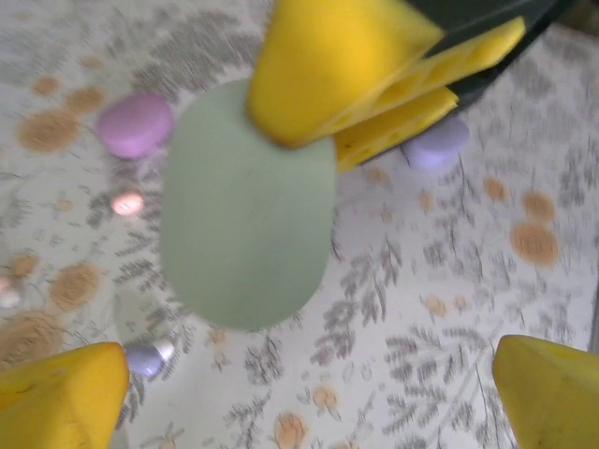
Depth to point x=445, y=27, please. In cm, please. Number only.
6.5
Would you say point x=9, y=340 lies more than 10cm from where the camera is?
Yep.
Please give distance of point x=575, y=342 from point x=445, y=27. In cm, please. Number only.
27.3
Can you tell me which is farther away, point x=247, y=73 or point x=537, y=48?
point x=537, y=48
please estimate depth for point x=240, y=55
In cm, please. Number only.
36.7
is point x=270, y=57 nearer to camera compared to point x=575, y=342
Yep.
